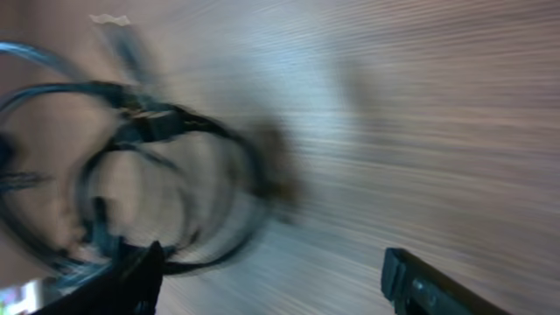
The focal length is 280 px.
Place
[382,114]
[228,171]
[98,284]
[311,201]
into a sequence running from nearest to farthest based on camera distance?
[98,284] < [382,114] < [311,201] < [228,171]

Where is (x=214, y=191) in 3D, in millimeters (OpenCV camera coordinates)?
(-56, 31, 256)

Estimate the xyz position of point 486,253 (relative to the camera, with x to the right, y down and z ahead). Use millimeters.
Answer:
(100, 46, 134)

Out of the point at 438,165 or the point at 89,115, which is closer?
the point at 438,165

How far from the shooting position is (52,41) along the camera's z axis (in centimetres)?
49.7

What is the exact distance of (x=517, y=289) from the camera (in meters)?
0.128

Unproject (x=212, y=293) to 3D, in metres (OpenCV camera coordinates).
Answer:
(-0.064, 0.134, 0.278)

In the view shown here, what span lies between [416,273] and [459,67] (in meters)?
0.105

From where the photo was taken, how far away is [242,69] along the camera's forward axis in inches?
8.60

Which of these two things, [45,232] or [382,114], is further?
[45,232]

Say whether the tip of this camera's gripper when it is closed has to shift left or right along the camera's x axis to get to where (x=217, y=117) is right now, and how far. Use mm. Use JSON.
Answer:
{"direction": "left", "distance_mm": 51}

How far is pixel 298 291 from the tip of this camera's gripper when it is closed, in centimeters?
13.2

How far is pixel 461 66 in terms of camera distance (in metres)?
0.132

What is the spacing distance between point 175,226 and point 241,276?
10.2 cm

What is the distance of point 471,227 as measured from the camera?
0.448 ft

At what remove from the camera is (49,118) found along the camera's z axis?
1.834 feet

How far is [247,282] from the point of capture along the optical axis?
0.243 meters

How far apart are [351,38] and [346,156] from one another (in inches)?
2.69

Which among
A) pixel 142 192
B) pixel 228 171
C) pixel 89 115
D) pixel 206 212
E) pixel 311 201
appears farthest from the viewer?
pixel 89 115

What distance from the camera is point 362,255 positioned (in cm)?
17.4

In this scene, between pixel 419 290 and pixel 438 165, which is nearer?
pixel 419 290

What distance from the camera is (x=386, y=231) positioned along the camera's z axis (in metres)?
0.163

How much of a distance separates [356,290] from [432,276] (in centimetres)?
12.1

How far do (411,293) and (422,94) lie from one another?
0.102 metres

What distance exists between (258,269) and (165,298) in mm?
177

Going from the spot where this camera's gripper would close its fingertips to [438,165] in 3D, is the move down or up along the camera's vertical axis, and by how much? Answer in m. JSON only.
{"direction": "up", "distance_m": 0.030}

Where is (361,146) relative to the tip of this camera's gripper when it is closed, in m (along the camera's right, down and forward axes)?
(0.050, -0.041, 0.072)
